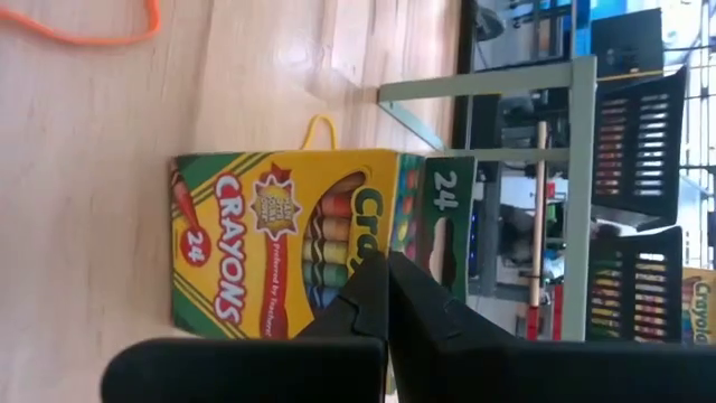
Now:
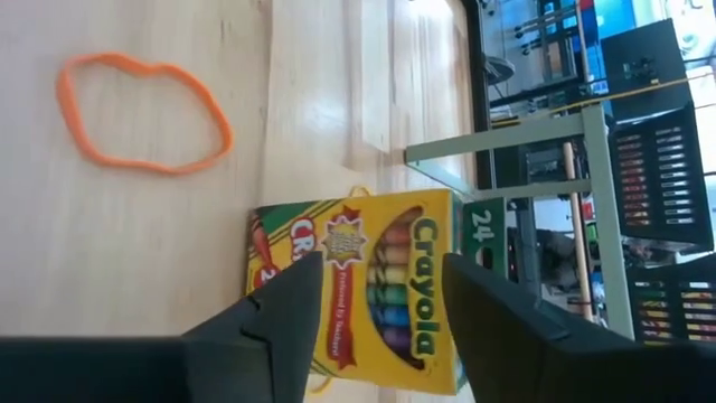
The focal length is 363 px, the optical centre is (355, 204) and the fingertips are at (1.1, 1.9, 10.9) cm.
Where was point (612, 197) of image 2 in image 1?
[589, 161]
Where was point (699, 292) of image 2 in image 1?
[653, 264]
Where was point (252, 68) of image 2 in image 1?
out of view
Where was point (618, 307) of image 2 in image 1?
[576, 277]
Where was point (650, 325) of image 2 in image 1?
[598, 292]
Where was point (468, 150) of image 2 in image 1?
[448, 94]
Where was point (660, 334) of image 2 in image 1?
[607, 302]
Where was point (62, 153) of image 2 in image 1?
out of view
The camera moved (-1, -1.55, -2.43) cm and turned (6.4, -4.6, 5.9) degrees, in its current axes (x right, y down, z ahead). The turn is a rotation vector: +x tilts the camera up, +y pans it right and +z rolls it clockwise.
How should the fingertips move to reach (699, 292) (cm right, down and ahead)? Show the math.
Match in image 1: (653, 264)
Lens distortion: small
Corrected for the turn = (653, 264) rotated by (-6.4, 4.6, -5.9) degrees = (720, 277)
Disparity in x = 720 − 699 = 21 px
Pixels from centre = 720 − 355 = 365 px
Depth = (focal length × move right − pixels from centre × move ahead) / disparity = (363 × (-1) − 365 × (-2.43)) / 21 = (-363 − (-886.95)) / 21 = 523.95 / 21 = 25.0 cm
Right of the camera ≈ 24.1 cm
Down from the camera ≈ 6.2 cm
From the fingertips = (right, down, depth) − fingertips = (24.1, 6.2, 25.0) − (1.1, 1.9, 10.9) = (23.0, 4.3, 14.1) cm
Between the fingers? no
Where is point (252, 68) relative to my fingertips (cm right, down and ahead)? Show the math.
Match in image 1: out of view, so can't triangulate
Estimated depth ≈ 19.5 cm
Right of the camera = (x − centre x) × depth / focal length = (252 − 355) × 19.5 / 363 = -5.5 cm
Down from the camera = (y − centre y) × depth / focal length = (68 − 204) × 19.5 / 363 = -7.3 cm
From the fingertips = (right, down, depth) − fingertips = (-5.5, -7.3, 19.5) − (1.1, 1.9, 10.9) = (-6.6, -9.2, 8.6) cm
Between the fingers? no
